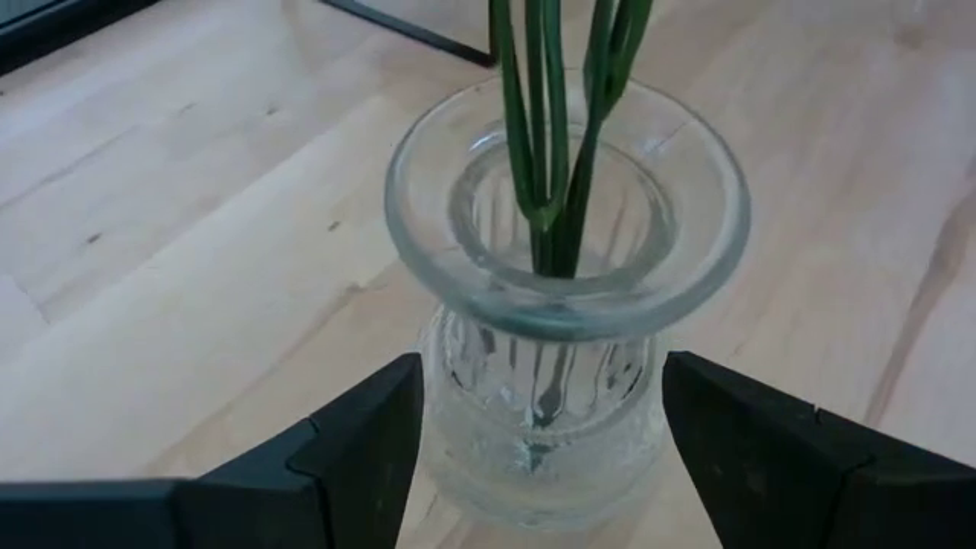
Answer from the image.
Question: Need the left-right offset of the vase at <540, 414> wrt the fingertips. [millimetres]
Answer: right: 7

Question: What's the depth of the vase at <540, 414> in this frame (millimetres)? Leave out the unit.
Answer: 180

